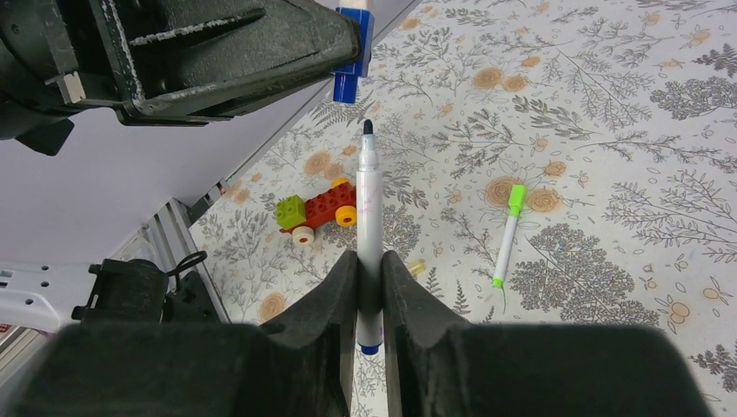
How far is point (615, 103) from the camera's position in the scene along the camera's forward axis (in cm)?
39.5

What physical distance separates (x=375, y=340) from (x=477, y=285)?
0.817 ft

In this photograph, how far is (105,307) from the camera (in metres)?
0.368

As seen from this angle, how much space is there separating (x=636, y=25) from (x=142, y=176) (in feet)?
2.478

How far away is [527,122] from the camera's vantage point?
0.432m

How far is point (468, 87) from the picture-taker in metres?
0.503

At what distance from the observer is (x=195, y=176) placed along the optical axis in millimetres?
705

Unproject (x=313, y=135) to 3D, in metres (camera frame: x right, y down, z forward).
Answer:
(-0.094, -0.123, 0.601)

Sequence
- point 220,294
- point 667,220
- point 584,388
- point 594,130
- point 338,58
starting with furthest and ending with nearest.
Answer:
point 220,294 > point 594,130 > point 667,220 > point 338,58 > point 584,388

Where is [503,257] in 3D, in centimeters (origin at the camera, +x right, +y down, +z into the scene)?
(12.5, 4.3, 35.6)

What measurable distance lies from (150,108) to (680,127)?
1.421 ft

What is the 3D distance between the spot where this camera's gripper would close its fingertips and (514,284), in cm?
24.3

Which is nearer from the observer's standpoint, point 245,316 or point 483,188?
point 483,188

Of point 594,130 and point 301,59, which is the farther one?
point 594,130

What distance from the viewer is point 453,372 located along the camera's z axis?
3.7cm

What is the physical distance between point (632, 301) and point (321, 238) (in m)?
0.332

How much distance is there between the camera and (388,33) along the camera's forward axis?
0.668 metres

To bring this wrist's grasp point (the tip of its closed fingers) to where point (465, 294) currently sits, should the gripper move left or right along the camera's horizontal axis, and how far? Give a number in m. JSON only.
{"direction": "right", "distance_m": 0.091}

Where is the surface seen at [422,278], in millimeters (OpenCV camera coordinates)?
(53, 68, 391)

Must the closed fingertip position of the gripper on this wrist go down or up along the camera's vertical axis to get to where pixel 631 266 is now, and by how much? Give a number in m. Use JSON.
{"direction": "down", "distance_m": 0.027}

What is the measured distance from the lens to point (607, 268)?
1.049ft

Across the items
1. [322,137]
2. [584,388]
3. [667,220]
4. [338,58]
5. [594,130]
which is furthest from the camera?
[322,137]

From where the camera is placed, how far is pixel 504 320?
0.335 metres

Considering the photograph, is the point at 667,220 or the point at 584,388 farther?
the point at 667,220

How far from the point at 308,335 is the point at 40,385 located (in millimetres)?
42

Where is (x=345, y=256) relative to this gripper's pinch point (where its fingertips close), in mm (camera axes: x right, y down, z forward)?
(-9, -3, -15)

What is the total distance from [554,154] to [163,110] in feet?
1.227
